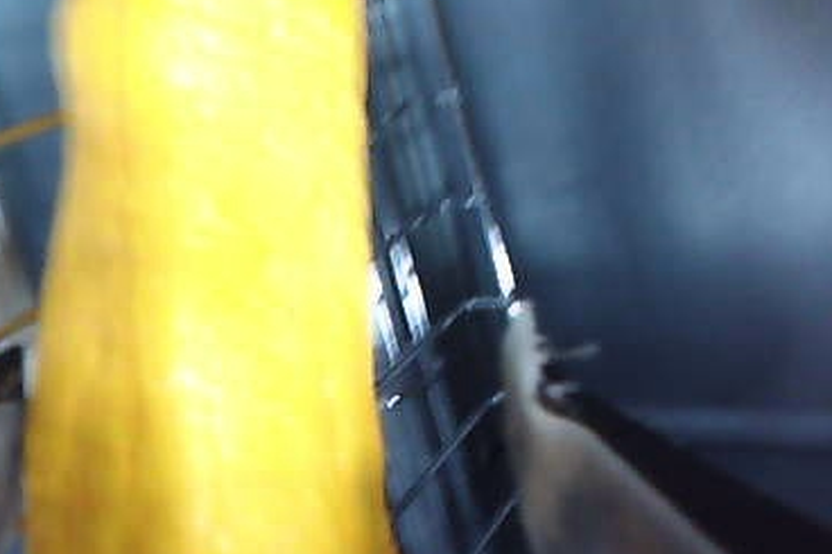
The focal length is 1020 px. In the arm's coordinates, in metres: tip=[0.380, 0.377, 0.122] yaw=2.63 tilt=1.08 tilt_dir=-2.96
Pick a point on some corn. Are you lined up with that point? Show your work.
Corn: at (202, 295)
Where the gripper would land if it went straight down: (274, 374)
Error right in the image ≈ -0.023 m
Error up in the image ≈ 0.008 m
Image right, in the arm's axes = (cos(yaw), sin(yaw)) = (cos(2.63), sin(2.63)) = (-0.872, 0.490)
Image up, in the arm's axes = (-sin(yaw), cos(yaw)) = (-0.490, -0.872)
Move = error right · image right + error up · image up = -0.023 · (-0.872, 0.490) + 0.008 · (-0.490, -0.872) = (0.016, -0.018) m
New position = tip + move = (0.380, 0.377) + (0.016, -0.018) = (0.396, 0.359) m
Length of the move = √(0.016² + (-0.018)²) = 0.024 m
Lined up (within 0.02 m)? 0.024 ≥ 0.02, so no
